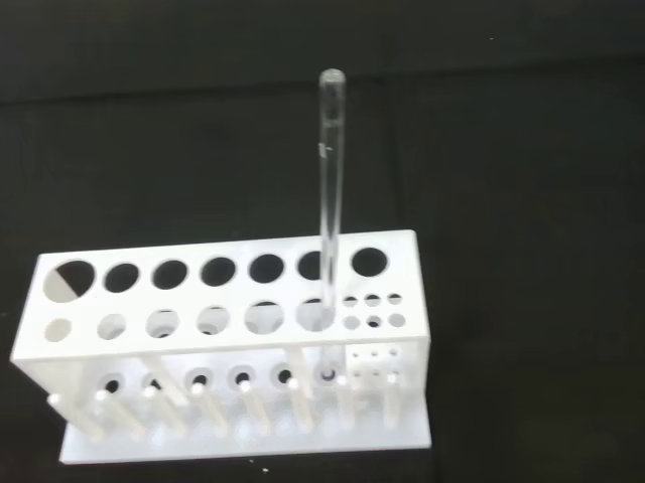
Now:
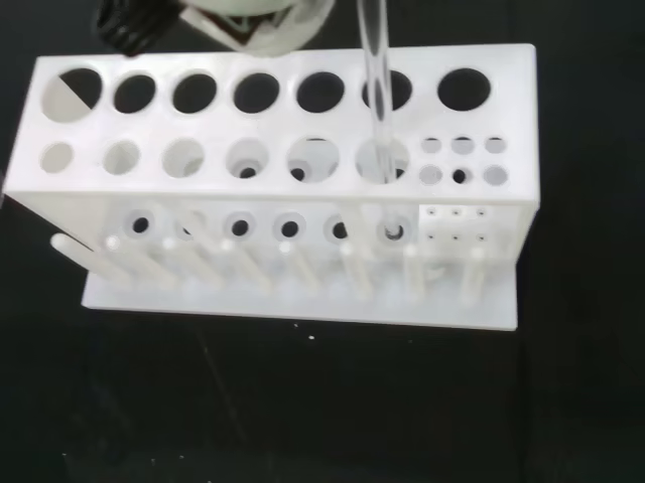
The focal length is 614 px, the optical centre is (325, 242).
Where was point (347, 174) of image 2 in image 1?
[290, 325]
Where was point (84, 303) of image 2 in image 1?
[61, 459]
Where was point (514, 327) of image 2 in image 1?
[429, 444]
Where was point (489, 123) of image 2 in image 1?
[389, 284]
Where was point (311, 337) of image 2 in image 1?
[266, 469]
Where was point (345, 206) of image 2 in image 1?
[290, 351]
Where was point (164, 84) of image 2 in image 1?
[146, 268]
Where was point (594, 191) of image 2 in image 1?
[475, 332]
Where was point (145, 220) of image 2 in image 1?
[116, 382]
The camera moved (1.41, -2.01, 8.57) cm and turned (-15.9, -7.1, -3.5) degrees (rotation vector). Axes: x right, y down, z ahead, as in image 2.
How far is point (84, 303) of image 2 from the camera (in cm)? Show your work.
In image 1: (61, 459)
Lens distortion: small
With the camera's turn undone = (61, 459) rotated by (15.9, 7.1, 3.5) degrees = (152, 263)
Disparity in x = 152 - 84 = 68 px
Pixels from centre = 152 - 325 = -173 px
Depth = (focal length · move right - pixels from centre · move ahead) / disparity = (614 · 1.41 - (-173) · 8.57) / 68 = (865.74 - (-1482.61)) / 68 = 2348.35 / 68 = 34.5 cm
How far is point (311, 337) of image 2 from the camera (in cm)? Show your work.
In image 1: (266, 469)
Lens distortion: small
With the camera's turn undone = (266, 469) rotated by (15.9, 7.1, 3.5) degrees = (336, 287)
Disparity in y = 287 - 337 = -50 px
Pixels from centre = 287 - 242 = 45 px
Depth = (focal length · move down - pixels from centre · move ahead) / disparity = (614 · (-2.01) - 45 · 8.57) / (-50) = (-1234.14 - 385.65) / (-50) = -1619.79 / (-50) = 32.4 cm
